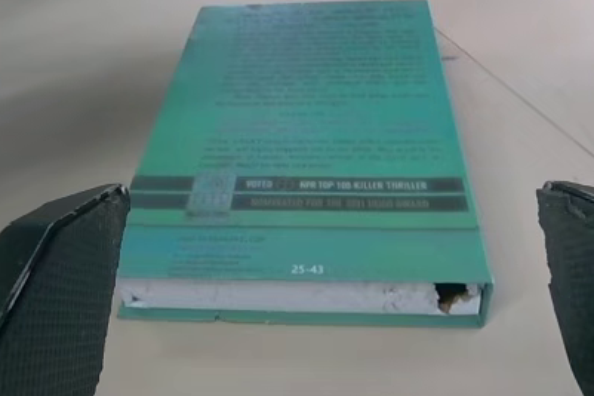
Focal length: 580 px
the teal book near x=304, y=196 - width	6.1 in
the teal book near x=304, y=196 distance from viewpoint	10.2 in
